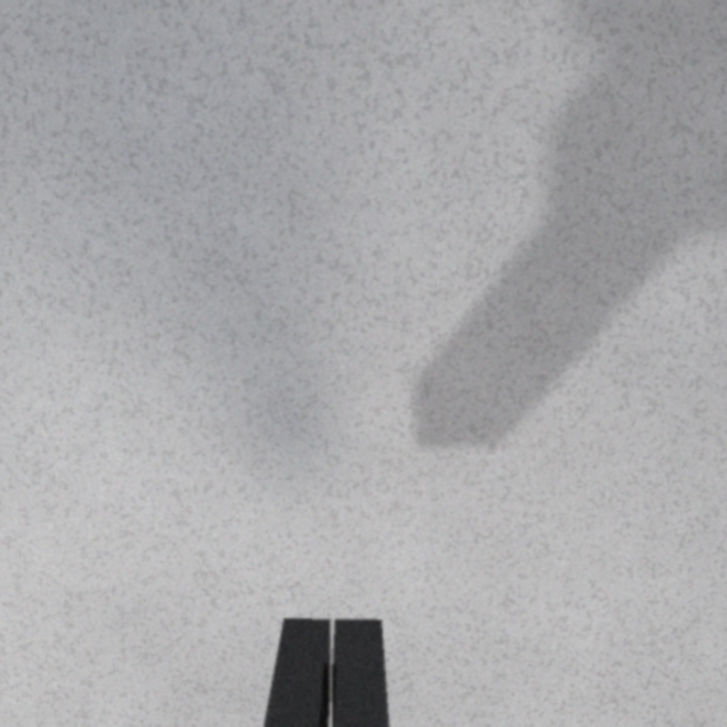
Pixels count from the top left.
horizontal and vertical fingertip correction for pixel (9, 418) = left 8.0 cm and up 3.7 cm
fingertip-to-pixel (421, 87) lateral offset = right 1.9 cm
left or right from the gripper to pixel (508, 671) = right
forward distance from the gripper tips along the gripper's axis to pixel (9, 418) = 4.4 cm
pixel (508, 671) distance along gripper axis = 5.4 cm
